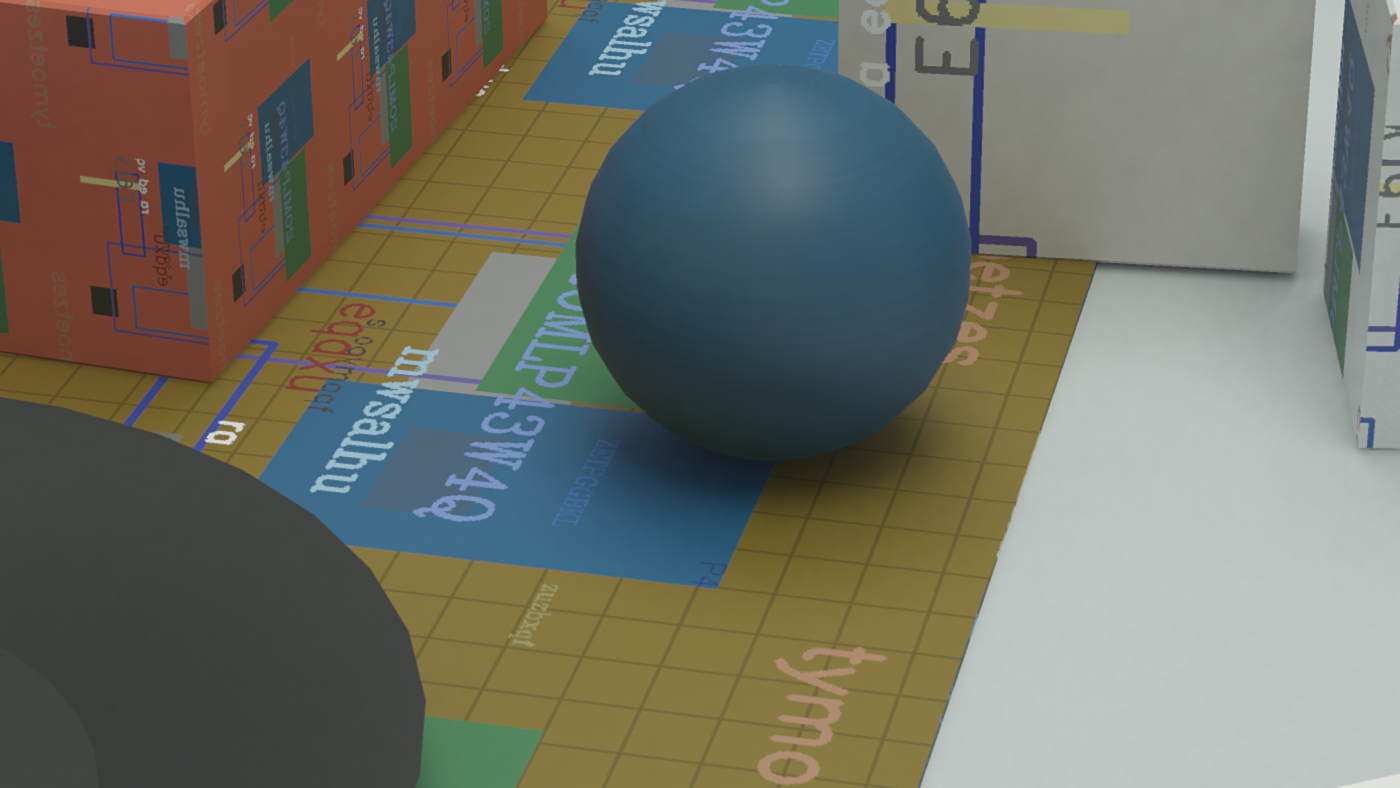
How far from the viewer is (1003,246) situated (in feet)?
2.380

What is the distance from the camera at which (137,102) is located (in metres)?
0.661

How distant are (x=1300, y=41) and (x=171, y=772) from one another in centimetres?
25.9

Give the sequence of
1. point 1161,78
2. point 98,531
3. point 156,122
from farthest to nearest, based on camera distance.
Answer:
point 1161,78 → point 156,122 → point 98,531

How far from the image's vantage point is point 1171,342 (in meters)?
0.699

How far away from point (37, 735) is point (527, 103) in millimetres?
250

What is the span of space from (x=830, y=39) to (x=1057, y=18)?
0.408 ft

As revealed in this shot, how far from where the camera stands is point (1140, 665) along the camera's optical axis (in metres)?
0.602

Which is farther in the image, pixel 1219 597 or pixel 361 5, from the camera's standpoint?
pixel 361 5

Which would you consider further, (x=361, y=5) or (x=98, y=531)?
(x=361, y=5)

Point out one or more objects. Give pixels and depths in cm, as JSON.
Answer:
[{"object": "ball", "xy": [773, 261], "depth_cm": 61.7}]

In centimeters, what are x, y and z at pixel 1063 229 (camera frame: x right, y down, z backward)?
(6.8, -3.1, -72.2)

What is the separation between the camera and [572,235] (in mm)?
737

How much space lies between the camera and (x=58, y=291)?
2.246 feet

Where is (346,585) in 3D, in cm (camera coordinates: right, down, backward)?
(-5.4, 2.9, -59.1)

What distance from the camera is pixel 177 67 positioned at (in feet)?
2.150

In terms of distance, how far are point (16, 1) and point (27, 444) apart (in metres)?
0.080

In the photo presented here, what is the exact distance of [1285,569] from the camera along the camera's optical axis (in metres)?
0.628
